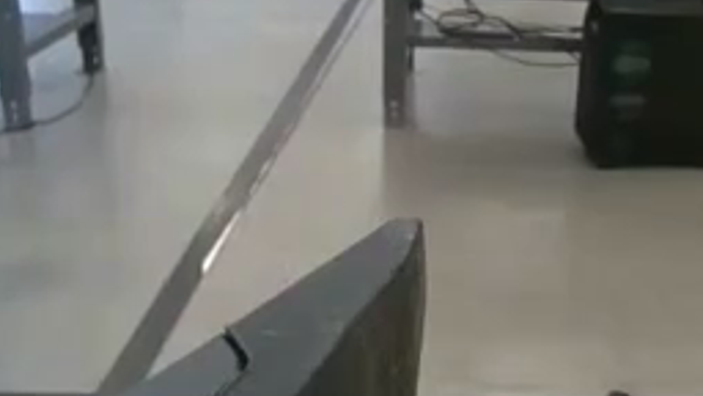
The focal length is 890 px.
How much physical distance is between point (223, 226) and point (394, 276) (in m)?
2.257

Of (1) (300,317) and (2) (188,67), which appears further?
(2) (188,67)

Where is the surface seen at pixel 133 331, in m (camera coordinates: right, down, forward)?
(-0.425, 0.262, 1.945)

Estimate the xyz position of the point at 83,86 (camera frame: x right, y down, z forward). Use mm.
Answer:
(-890, -387, 3228)

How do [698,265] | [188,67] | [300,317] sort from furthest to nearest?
1. [188,67]
2. [698,265]
3. [300,317]

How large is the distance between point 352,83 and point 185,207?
3.240 ft

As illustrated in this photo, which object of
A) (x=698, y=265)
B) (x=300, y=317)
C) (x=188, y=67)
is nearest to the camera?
(x=300, y=317)

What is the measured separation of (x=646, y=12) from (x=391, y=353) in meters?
2.407

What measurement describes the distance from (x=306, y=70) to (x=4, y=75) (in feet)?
3.255

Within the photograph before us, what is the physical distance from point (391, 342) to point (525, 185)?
7.978 feet

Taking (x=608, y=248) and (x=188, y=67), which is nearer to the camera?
(x=608, y=248)

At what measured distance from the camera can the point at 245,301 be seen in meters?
2.015

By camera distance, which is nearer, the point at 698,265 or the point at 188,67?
the point at 698,265

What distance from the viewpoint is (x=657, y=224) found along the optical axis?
88.48 inches

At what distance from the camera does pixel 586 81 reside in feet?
8.227

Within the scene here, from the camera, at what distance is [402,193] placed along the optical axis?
244.6 cm

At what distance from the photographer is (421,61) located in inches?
134.17

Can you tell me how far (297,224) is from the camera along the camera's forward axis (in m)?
2.326

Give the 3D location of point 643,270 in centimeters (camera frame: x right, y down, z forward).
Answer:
(68.9, 17.6, 204.3)

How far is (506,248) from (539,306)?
255mm

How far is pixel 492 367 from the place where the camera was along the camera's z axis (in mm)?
1764

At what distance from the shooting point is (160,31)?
3760 millimetres

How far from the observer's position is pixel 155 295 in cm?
205.7
